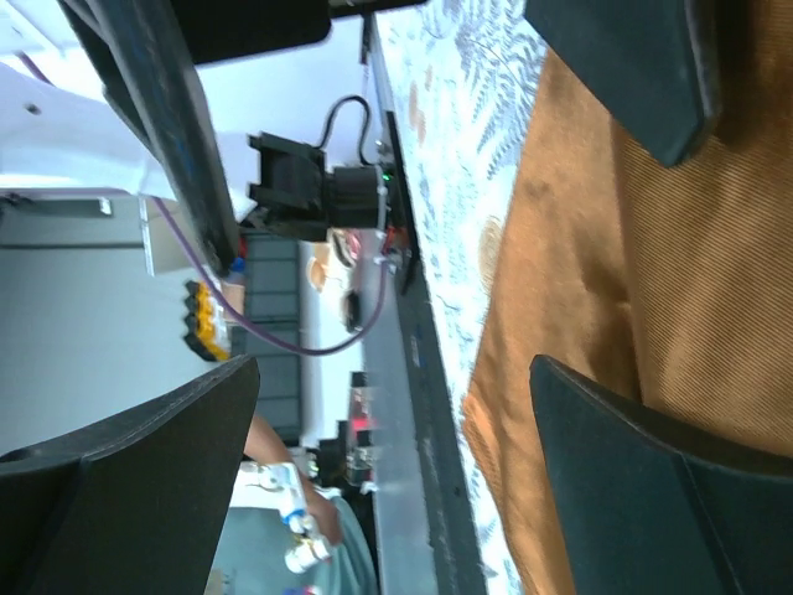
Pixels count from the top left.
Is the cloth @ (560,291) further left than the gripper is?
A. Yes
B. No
B
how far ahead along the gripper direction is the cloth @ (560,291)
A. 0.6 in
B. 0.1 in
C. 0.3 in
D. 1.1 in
D
